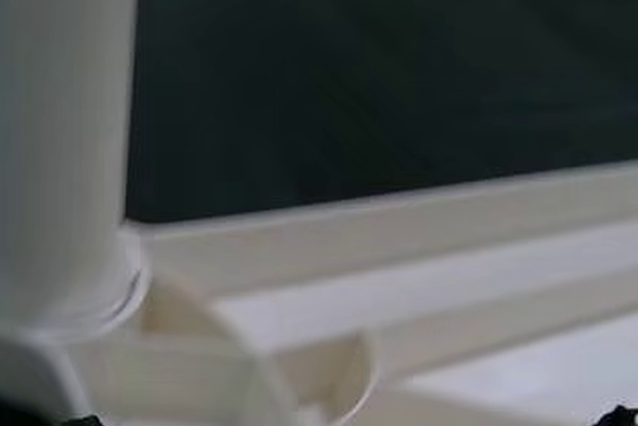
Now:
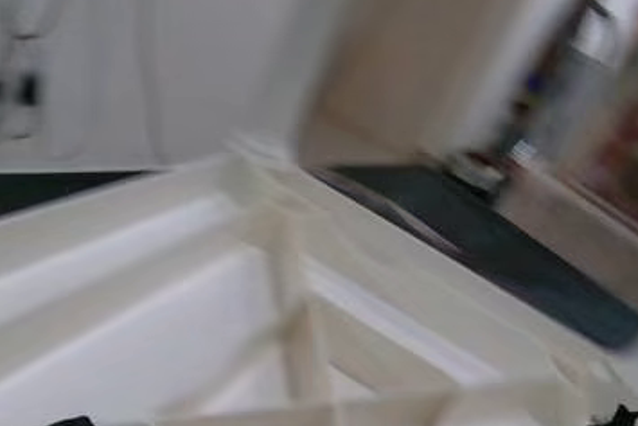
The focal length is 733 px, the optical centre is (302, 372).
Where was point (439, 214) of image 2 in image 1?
out of view
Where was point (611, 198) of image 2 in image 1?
out of view
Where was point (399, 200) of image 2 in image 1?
out of view
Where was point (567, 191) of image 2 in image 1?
out of view
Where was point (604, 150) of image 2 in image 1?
out of view
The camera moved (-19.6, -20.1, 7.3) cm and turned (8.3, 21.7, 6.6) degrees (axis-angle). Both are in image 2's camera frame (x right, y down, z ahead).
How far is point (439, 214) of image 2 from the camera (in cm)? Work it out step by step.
Same point in image 1: out of view, so can't triangulate
Depth by eye ≈ 73.3 cm
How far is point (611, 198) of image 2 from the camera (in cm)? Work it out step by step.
Same point in image 1: out of view, so can't triangulate
Depth by eye ≈ 93.4 cm
